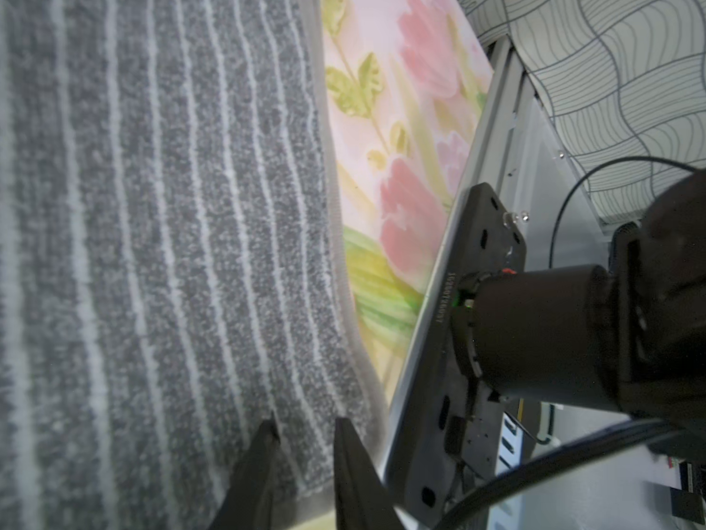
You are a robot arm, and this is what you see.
Give the depth of the spot at pixel 446,47 relative to the camera. Report lengths in millimetres. Tell me briefly.
Answer:
It's roughly 254 millimeters from the lens.
What distance separates the spot at pixel 637,42 from the camera, in millimetres? Tell me briefly.
Answer:
Roughly 328 millimeters.
The spot at pixel 576,332 and the spot at pixel 311,402: distance, in millimetres? Tell me briefly.
Answer:
About 114 millimeters.
Tell me how far into the scene the spot at pixel 470,399 sits, measured from the camera. Report lengths in millimetres. Tell me briefly.
Answer:
Roughly 177 millimeters from the viewpoint.
